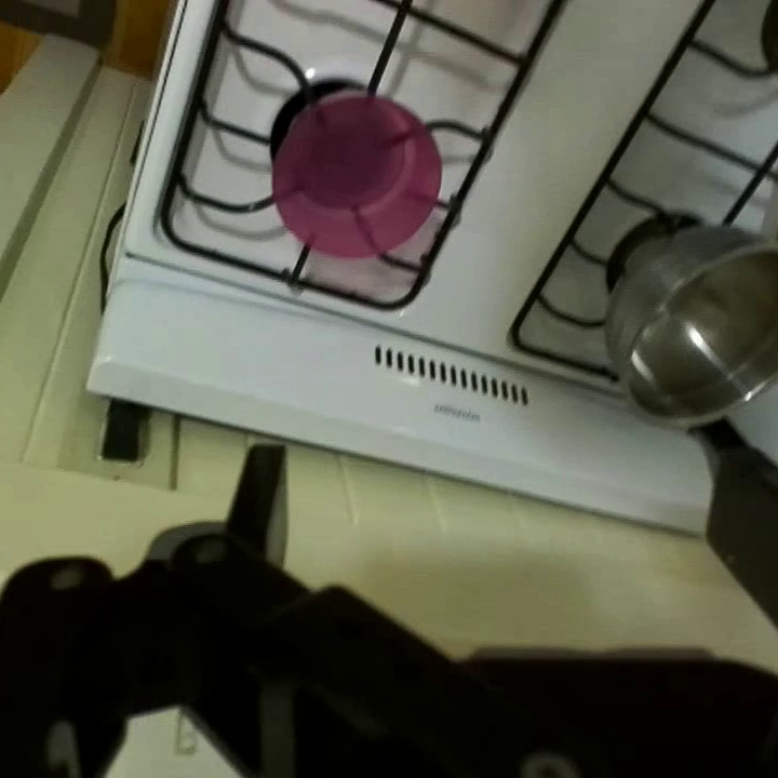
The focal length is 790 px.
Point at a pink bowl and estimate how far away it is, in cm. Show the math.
Position in the image: (358, 160)
Edge pixels: (320, 251), (394, 103)
Apparent size = √((394 - 320)² + (251 - 103)²) = 165 px
True size ≈ 11.4 cm
Depth = focal length · true size / apparent size = 790 · 11.4 / 165 = 54.6 cm
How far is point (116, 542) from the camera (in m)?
0.517
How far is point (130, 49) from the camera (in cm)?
123.8
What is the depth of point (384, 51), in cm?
58.0
